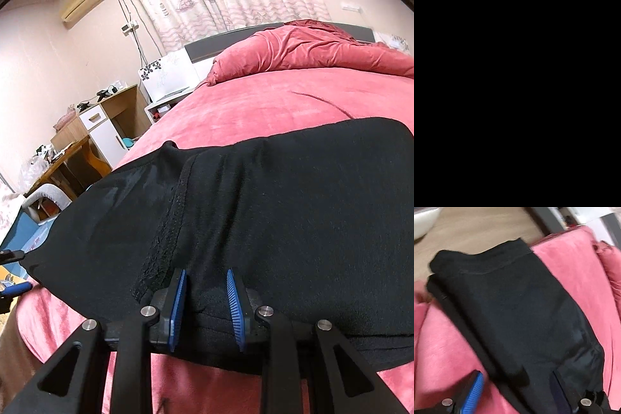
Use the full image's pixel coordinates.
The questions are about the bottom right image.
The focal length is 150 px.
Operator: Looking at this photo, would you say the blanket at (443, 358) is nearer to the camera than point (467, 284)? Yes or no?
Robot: yes
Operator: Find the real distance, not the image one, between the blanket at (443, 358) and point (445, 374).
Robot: 1.4 cm
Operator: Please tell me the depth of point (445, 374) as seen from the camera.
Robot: 10.1 cm
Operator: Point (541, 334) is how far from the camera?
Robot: 20.0 cm
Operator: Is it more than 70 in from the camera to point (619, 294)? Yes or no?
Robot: no
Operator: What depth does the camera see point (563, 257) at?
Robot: 40.2 cm
